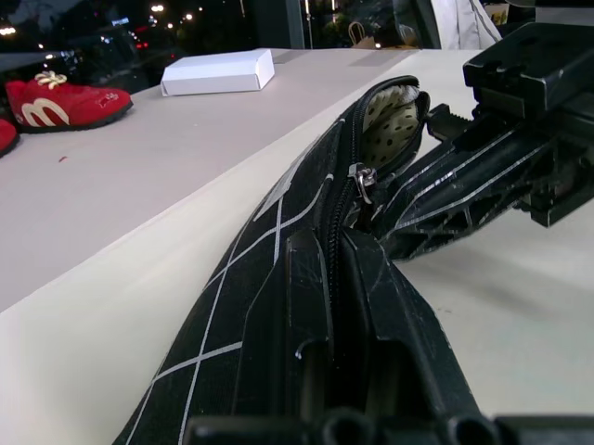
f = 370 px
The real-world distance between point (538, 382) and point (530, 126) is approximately 10.0 centimetres.
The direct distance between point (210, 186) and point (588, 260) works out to 26.3 centimetres.
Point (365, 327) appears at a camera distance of 6.3 centimetres.
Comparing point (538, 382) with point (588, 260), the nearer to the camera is point (538, 382).
